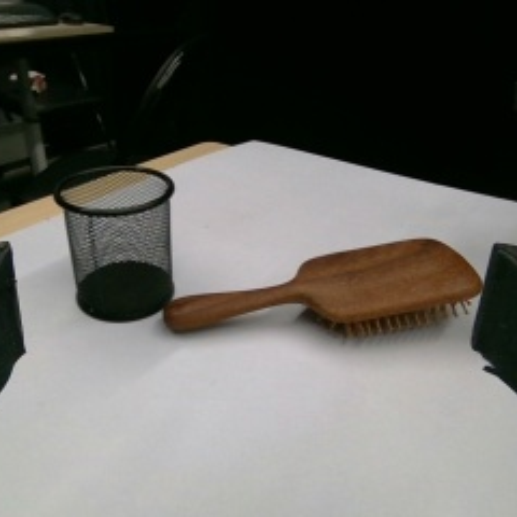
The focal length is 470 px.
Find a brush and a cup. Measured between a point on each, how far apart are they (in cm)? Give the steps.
Brush: at (386, 287), depth ≈ 34.8 cm
Cup: at (115, 238), depth ≈ 33.4 cm
Offset in the image plane ≈ 20.2 cm
Depth offset = 34.8 − 33.4 = 1.4 cm
Total distance = √(offset in the image plane² + depth offset²) = √(20.2² + 1.4²) = 20.2 cm
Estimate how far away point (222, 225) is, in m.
0.52
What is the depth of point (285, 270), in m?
0.44
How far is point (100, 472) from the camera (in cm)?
26.0
